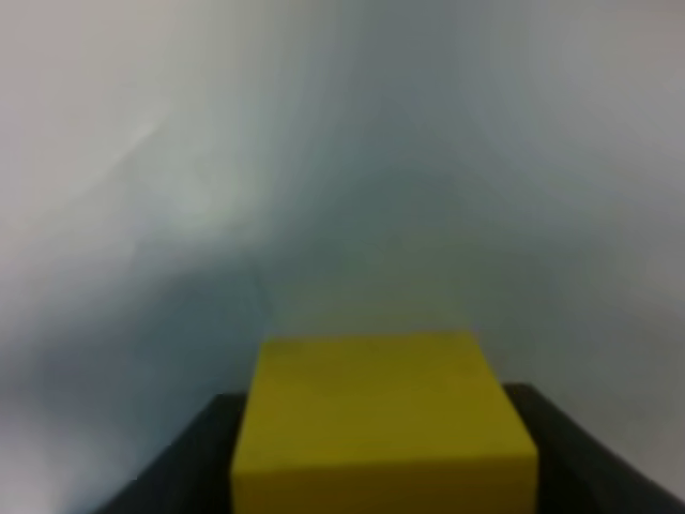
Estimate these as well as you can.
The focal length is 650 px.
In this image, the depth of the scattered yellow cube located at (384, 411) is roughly 10.0 centimetres.
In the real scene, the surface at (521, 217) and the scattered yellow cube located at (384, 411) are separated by 4.3 centimetres, point to point.
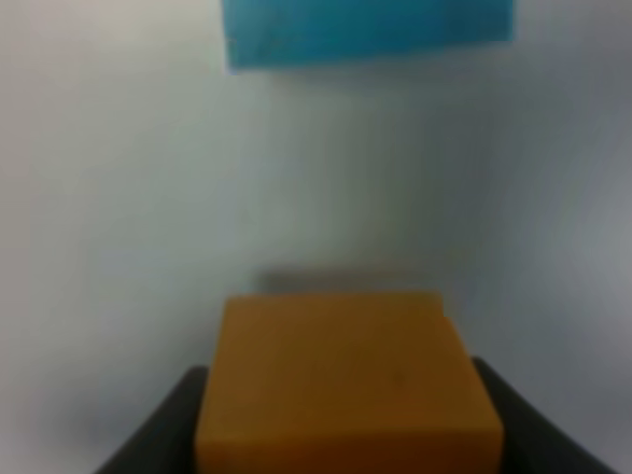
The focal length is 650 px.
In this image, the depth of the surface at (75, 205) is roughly 13.3 centimetres.
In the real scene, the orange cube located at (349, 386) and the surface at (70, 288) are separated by 7.0 centimetres, point to point.
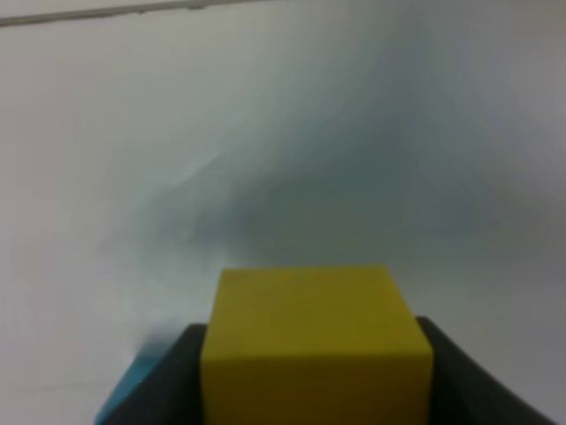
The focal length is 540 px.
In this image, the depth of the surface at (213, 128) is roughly 18.1 centimetres.
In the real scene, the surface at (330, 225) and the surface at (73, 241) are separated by 8.9 centimetres, point to point.
